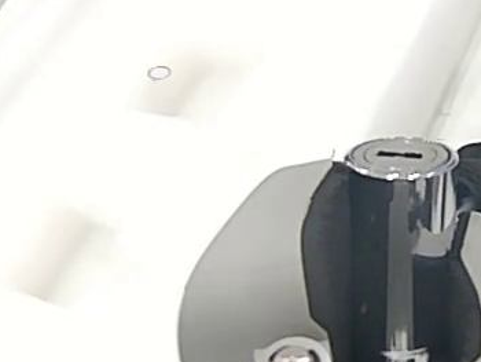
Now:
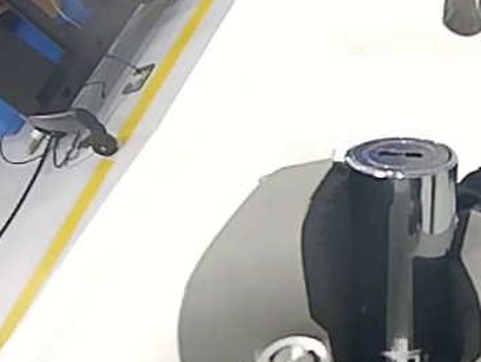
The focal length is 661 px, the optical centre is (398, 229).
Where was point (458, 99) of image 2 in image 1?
[338, 28]
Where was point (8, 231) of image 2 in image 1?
out of view
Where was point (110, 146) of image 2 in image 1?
out of view
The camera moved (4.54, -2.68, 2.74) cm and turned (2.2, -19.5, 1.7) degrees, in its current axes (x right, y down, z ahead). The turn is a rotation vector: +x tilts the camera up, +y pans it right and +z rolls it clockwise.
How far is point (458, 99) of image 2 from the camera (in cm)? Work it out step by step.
Match in image 1: (338, 28)
Lens distortion: small
With the camera's turn undone = (338, 28) rotated by (-2.2, 19.5, -1.7) degrees = (560, 49)
Shift in x = 560 − 458 = 102 px
Pixels from centre = 560 − 398 = 162 px
Depth = (focal length × move right − pixels from centre × move ahead) ÷ shift = (661 × 4.54 − 162 × 2.74) ÷ 102 = (3000.94 − 443.88) ÷ 102 = 2557.06 ÷ 102 = 25.1 cm
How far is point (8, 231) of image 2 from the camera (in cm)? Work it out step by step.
Match in image 1: out of view, so can't triangulate
Depth ≈ 217.7 cm
